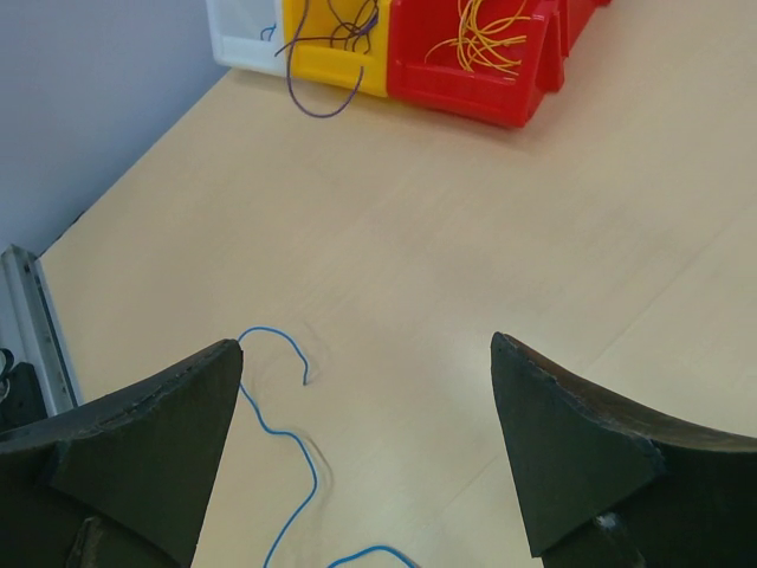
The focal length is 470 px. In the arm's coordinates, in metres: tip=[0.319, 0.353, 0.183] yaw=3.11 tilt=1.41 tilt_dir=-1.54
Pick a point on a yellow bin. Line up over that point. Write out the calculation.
Yellow bin: pixel (319, 62)
Going straight down, the gripper lands at: (474, 442)
Error right in the image ≈ -0.089 m
Error up in the image ≈ 0.325 m
Image right, in the arm's axes = (cos(yaw), sin(yaw)) = (cos(3.11), sin(3.11)) = (-1.000, 0.032)
Image up, in the arm's axes = (-sin(yaw), cos(yaw)) = (-0.032, -1.000)
Move = error right × image right + error up × image up = -0.089 × (-1.000, 0.032) + 0.325 × (-0.032, -1.000) = (0.079, -0.328) m
Target = tip + move = (0.319, 0.353) + (0.079, -0.328) = (0.398, 0.025) m
Distance to move = √(0.079² + (-0.328)²) = 0.337 m
Lined up to begin with (within 0.02 m)? 0.337 ≥ 0.02, so no
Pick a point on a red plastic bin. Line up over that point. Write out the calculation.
Red plastic bin: pixel (485, 95)
Going straight down, the gripper lands at: (474, 442)
Error right in the image ≈ 0.045 m
Error up in the image ≈ 0.226 m
Image right, in the arm's axes = (cos(yaw), sin(yaw)) = (cos(3.11), sin(3.11)) = (-1.000, 0.032)
Image up, in the arm's axes = (-sin(yaw), cos(yaw)) = (-0.032, -1.000)
Move = error right × image right + error up × image up = 0.045 × (-1.000, 0.032) + 0.226 × (-0.032, -1.000) = (-0.052, -0.225) m
Target = tip + move = (0.319, 0.353) + (-0.052, -0.225) = (0.267, 0.128) m
Distance to move = √((-0.052)² + (-0.225)²) = 0.231 m
Lined up to begin with (within 0.02 m)? 0.231 ≥ 0.02, so no
